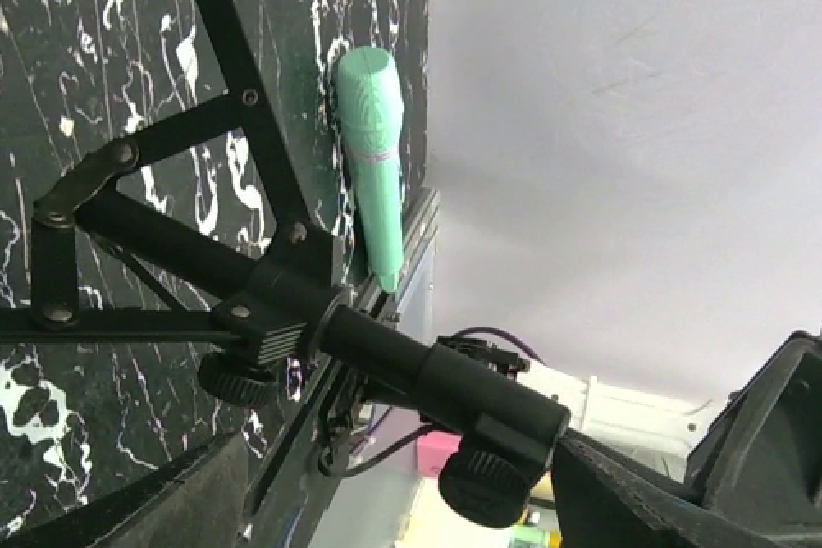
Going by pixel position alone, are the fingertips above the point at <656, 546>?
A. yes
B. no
A. yes

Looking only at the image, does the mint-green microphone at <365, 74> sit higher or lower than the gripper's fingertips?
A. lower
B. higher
B. higher

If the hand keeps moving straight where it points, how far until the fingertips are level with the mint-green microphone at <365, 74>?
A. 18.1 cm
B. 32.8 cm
B. 32.8 cm

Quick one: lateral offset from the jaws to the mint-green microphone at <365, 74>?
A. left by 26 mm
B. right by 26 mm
A. left by 26 mm

